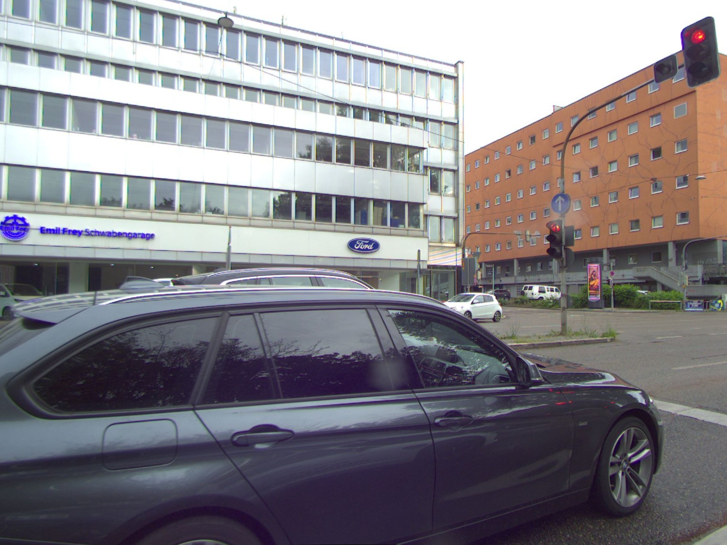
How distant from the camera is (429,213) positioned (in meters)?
34.8

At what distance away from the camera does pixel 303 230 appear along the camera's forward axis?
25806 millimetres

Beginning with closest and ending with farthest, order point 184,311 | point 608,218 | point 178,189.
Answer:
point 184,311 → point 178,189 → point 608,218

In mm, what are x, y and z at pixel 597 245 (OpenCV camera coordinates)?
(32425, -3522, 63129)

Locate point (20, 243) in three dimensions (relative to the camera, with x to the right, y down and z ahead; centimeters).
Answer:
(-1597, -131, 2038)

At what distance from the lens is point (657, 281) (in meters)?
51.7

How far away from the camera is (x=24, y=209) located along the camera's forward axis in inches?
806

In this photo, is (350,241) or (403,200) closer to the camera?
(350,241)

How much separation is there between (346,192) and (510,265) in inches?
2378

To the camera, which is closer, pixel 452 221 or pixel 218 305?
pixel 218 305

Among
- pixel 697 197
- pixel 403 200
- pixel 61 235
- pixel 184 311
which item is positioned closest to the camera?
pixel 184 311

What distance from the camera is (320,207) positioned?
111 ft

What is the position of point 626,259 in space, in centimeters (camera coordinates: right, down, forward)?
(3498, -168, 6068)

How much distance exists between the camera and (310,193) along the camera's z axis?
2627cm

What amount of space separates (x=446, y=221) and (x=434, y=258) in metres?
4.01

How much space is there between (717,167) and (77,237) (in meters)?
62.8

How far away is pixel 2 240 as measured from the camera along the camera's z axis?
20.1 m

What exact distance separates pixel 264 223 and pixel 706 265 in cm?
5183

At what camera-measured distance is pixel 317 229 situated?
2616 cm

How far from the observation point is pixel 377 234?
90.8 ft

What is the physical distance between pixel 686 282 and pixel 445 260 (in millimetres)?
31474

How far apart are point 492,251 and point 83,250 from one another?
2738 inches

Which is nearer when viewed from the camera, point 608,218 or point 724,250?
point 724,250
